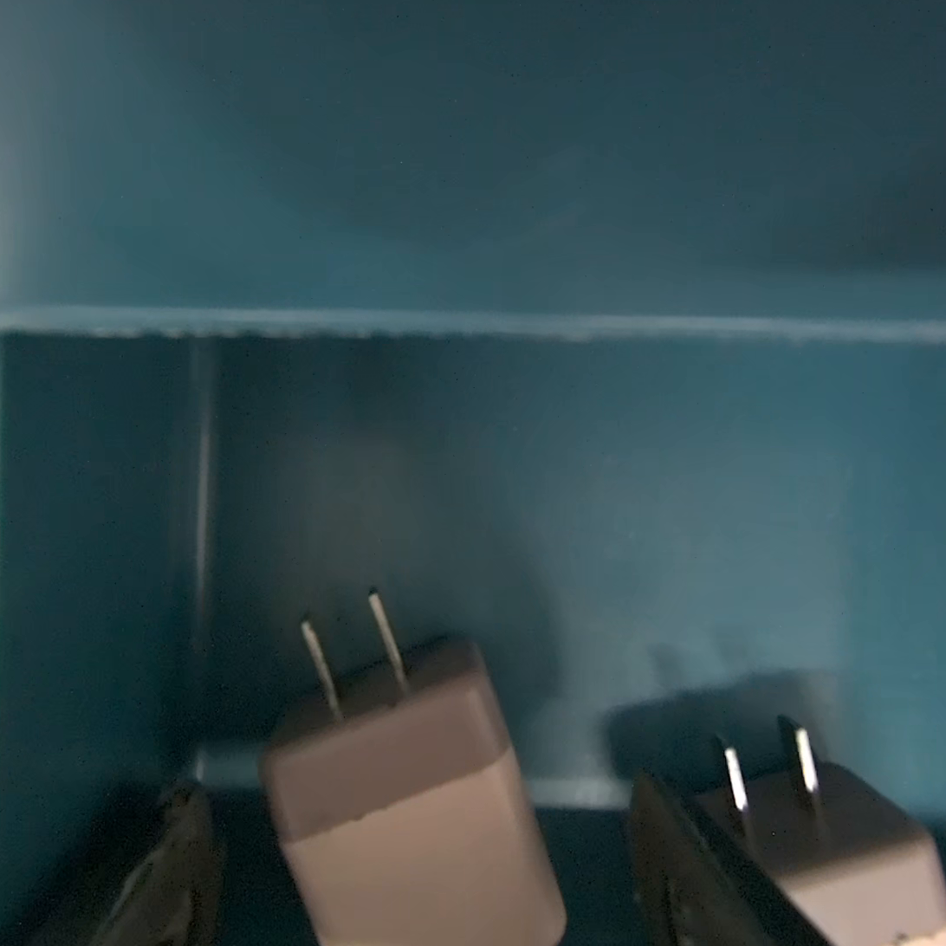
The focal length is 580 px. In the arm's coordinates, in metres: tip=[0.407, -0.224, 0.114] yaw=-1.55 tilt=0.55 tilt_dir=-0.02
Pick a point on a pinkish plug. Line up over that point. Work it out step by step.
Pinkish plug: at (407, 832)
Spot straight below the gripper: (405, 799)
Offset right in the image ≈ 0.000 m
Offset up in the image ≈ -0.005 m
Image right, in the arm's axes = (cos(yaw), sin(yaw)) = (cos(-1.55), sin(-1.55)) = (0.021, -1.000)
Image up, in the arm's axes = (-sin(yaw), cos(yaw)) = (1.000, 0.021)
Move = offset right × image right + offset up × image up = 0.000 × (0.021, -1.000) + (-0.005) × (1.000, 0.021) = (-0.005, 0.000) m
Goal = tip + move = (0.407, -0.224) + (-0.005, 0.000) = (0.402, -0.224) m
Length of the move = √((-0.005)² + 0.000²) = 0.005 m
Already lined up (within 0.02 m)? 0.005 < 0.02, so yes
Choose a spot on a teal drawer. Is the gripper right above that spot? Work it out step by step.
Teal drawer: at (631, 534)
Spot straight below the gripper: (405, 799)
Offset right in the image ≈ 0.048 m
Offset up in the image ≈ 0.040 m
Image right, in the arm's axes = (cos(yaw), sin(yaw)) = (cos(-1.55), sin(-1.55)) = (0.021, -1.000)
Image up, in the arm's axes = (-sin(yaw), cos(yaw)) = (1.000, 0.021)
Move = offset right × image right + offset up × image up = 0.048 × (0.021, -1.000) + 0.040 × (1.000, 0.021) = (0.041, -0.047) m
Goal = tip + move = (0.407, -0.224) + (0.041, -0.047) = (0.448, -0.271) m
Length of the move = √(0.041² + (-0.047)²) = 0.062 m
Lined up (within 0.02 m)? 0.062 ≥ 0.02, so no
